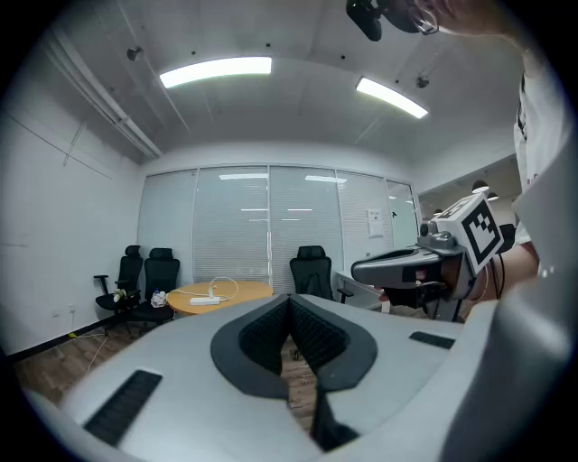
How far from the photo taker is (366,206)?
2.05m

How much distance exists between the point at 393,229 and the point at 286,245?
193.4 centimetres

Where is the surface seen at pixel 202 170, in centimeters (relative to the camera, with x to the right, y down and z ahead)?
(-128.8, -88.4, 176.1)

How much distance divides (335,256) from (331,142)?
1964 mm

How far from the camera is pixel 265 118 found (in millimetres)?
1998

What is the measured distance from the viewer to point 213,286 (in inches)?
51.00

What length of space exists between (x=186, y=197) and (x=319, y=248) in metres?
1.98

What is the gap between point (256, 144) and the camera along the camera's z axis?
1.92 metres

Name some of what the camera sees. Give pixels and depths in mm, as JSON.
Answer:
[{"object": "table", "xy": [237, 291], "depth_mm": 1181}, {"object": "power strip", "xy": [206, 300], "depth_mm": 838}]

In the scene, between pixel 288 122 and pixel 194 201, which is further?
pixel 288 122

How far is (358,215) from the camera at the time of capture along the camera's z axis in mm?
2000

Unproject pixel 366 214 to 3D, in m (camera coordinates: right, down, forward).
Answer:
(1.262, -0.234, 2.029)

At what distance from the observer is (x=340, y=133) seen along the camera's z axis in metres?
2.16

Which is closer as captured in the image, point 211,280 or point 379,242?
point 211,280

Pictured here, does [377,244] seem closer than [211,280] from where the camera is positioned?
No

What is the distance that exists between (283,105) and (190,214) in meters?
2.40

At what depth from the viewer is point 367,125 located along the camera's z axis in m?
2.21

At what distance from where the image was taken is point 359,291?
184.6 cm
